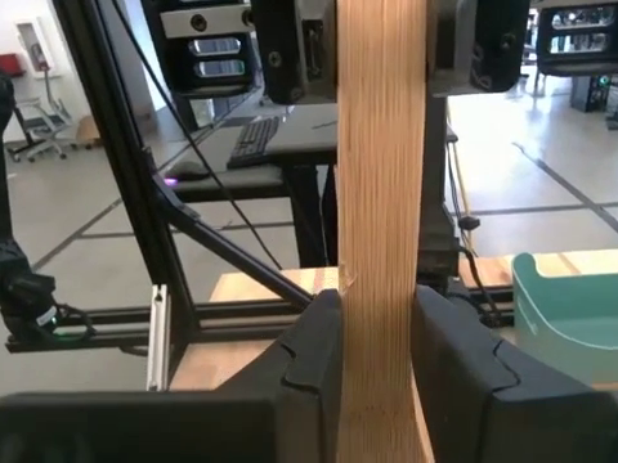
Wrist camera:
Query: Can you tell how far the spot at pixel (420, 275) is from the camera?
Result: ~558 millimetres
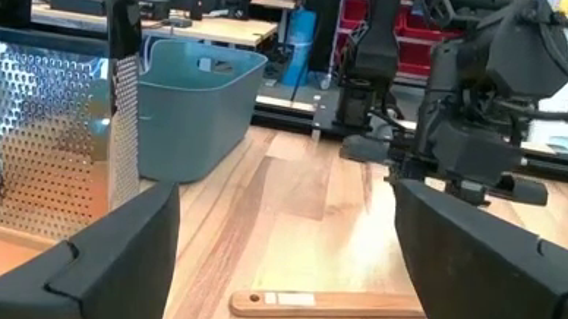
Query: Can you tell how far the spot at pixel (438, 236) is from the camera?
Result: ~91 millimetres
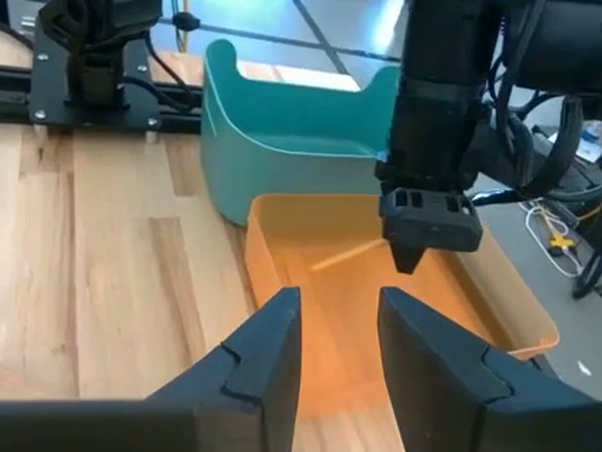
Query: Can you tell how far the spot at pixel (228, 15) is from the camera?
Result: ~2820 millimetres
